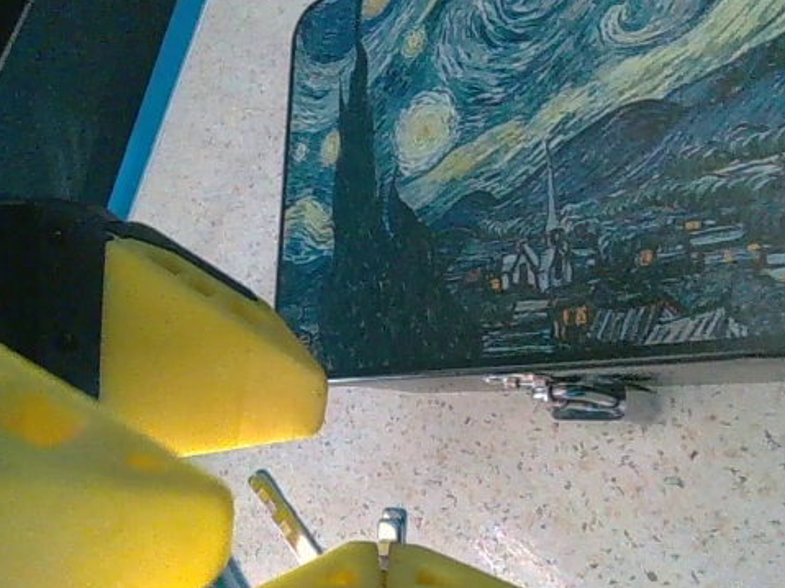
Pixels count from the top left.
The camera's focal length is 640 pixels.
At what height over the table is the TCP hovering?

17.9 centimeters

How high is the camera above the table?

24.8 centimeters

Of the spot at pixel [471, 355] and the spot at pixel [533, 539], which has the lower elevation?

the spot at pixel [533, 539]

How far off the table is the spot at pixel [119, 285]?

19.0 centimeters

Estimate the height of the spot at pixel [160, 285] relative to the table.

18.4 centimeters

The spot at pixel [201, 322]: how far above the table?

17.7 centimeters

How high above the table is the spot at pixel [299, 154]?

8.5 centimeters

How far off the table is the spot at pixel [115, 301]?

19.0 centimeters

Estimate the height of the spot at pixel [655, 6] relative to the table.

8.5 centimeters

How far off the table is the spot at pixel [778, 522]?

0.0 centimeters

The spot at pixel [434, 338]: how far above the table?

8.6 centimeters

